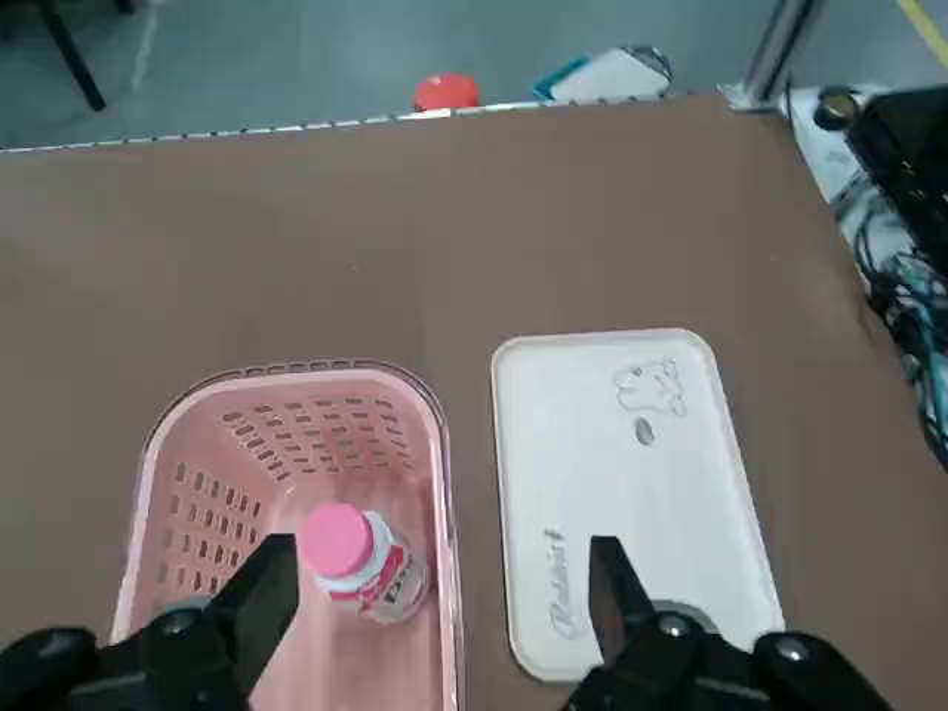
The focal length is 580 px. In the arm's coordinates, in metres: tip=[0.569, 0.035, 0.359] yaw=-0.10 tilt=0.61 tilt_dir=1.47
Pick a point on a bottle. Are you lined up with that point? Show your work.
Bottle: at (371, 573)
Where the gripper would land if lowered straight down: (475, 624)
Gap right in the image ≈ -0.056 m
Gap up in the image ≈ 0.017 m
Image right, in the arm's axes = (cos(yaw), sin(yaw)) = (cos(-0.10), sin(-0.10)) = (0.995, -0.100)
Image up, in the arm's axes = (-sin(yaw), cos(yaw)) = (0.100, 0.995)
Move = gap right × image right + gap up × image up = -0.056 × (0.995, -0.100) + 0.017 × (0.100, 0.995) = (-0.054, 0.023) m
Goal = tip + move = (0.569, 0.035) + (-0.054, 0.023) = (0.515, 0.058) m
Distance to move = √((-0.054)² + 0.023²) = 0.059 m
Lined up (within 0.02 m)? 0.059 ≥ 0.02, so no
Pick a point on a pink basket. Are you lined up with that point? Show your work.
Pink basket: at (261, 445)
Where the gripper would land if lowered straight down: (475, 624)
Gap right in the image ≈ -0.168 m
Gap up in the image ≈ 0.126 m
Image right, in the arm's axes = (cos(yaw), sin(yaw)) = (cos(-0.10), sin(-0.10)) = (0.995, -0.100)
Image up, in the arm's axes = (-sin(yaw), cos(yaw)) = (0.100, 0.995)
Move = gap right × image right + gap up × image up = -0.168 × (0.995, -0.100) + 0.126 × (0.100, 0.995) = (-0.155, 0.142) m
Goal = tip + move = (0.569, 0.035) + (-0.155, 0.142) = (0.414, 0.177) m
Distance to move = √((-0.155)² + 0.142²) = 0.210 m
Lined up (within 0.02 m)? 0.210 ≥ 0.02, so no
